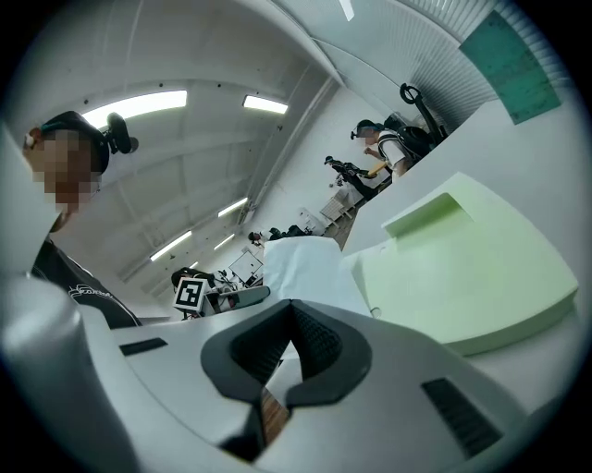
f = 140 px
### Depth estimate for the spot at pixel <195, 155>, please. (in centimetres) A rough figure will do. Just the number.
268

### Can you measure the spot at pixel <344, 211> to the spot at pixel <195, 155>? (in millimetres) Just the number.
4047

